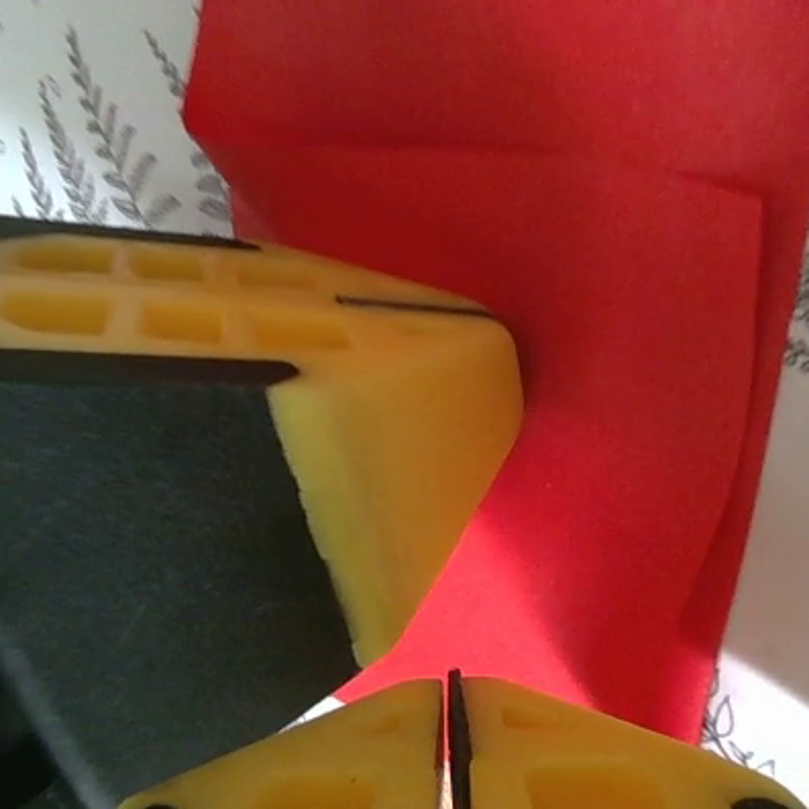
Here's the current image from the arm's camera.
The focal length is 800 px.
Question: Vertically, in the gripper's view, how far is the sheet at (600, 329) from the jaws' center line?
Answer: 4.1 centimeters up

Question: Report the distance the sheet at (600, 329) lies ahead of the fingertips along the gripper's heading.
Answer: approx. 1.9 centimeters

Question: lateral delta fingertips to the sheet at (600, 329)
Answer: 1.8 centimeters right

